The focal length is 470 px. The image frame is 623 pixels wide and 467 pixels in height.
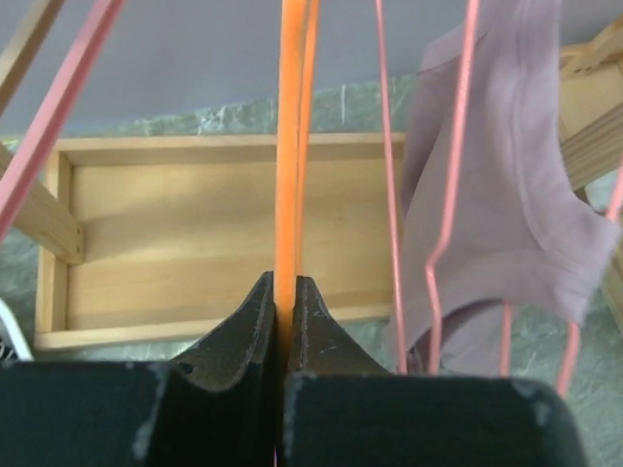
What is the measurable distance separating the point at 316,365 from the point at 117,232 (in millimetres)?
537

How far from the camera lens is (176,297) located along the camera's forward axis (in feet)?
1.806

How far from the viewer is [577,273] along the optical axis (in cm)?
18.2

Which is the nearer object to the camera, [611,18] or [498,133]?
[498,133]

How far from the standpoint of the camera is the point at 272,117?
64.8 cm

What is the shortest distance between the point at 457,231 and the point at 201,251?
0.352m

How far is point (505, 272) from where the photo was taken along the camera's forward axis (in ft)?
0.746

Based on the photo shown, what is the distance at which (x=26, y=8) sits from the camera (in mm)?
424

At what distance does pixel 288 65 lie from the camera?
0.110m

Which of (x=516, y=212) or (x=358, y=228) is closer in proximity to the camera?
(x=516, y=212)

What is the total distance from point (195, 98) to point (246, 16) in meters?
0.147

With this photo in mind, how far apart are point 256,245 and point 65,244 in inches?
8.42

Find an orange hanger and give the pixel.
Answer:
(294, 121)

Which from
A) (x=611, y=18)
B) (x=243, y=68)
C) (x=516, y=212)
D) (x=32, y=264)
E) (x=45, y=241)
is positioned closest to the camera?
(x=516, y=212)

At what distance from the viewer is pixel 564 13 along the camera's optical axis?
0.678 metres

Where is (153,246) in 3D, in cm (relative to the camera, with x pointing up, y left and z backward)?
(-1.6, 19.1, -56.3)

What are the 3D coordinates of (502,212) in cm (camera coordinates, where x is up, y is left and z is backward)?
(1.2, -10.3, -25.0)

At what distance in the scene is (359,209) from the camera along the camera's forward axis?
0.624 m
